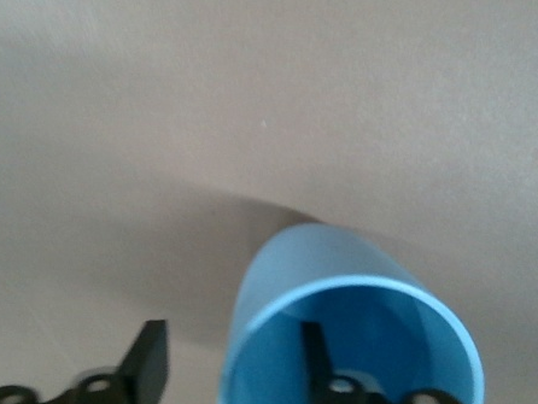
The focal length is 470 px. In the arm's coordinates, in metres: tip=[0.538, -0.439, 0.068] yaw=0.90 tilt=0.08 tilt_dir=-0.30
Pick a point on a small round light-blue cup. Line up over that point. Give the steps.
Small round light-blue cup: pixel (390, 331)
Where the gripper would land: (231, 365)
Offset right in the picture ≈ 0.061 m
Offset up in the picture ≈ 0.001 m
Picture right, in the arm's axes = (cos(yaw), sin(yaw)) = (cos(0.90), sin(0.90)) = (0.622, 0.783)
Picture up, in the arm's axes = (-sin(yaw), cos(yaw)) = (-0.783, 0.622)
Move = offset right · picture right + offset up · picture up = 0.061 · (0.622, 0.783) + 0.001 · (-0.783, 0.622) = (0.037, 0.048) m
Target = tip + move = (0.538, -0.439) + (0.037, 0.048) = (0.575, -0.391) m
Distance to move = √(0.037² + 0.048²) = 0.061 m
Lined up before moving (within 0.02 m)? 0.061 ≥ 0.02, so no
